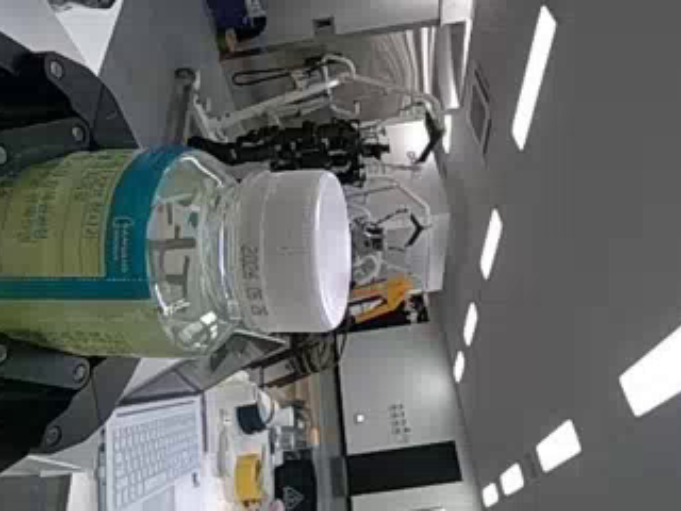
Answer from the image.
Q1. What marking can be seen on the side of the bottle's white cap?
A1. It has a dark printed number that looks like a date, starting with 2024.

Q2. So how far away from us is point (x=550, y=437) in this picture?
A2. ~4.17 m.

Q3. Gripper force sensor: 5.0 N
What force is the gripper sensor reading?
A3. The gripper force sensor reads 5.0 N.

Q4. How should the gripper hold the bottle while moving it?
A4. Grip it firmly around the body without squeezing too hard, and keep it steady so it doesn't slip.

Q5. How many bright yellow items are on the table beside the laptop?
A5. Just one.

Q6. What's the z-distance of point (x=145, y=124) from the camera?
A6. ~2.66 m.

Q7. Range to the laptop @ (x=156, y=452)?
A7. ~0.82 m.

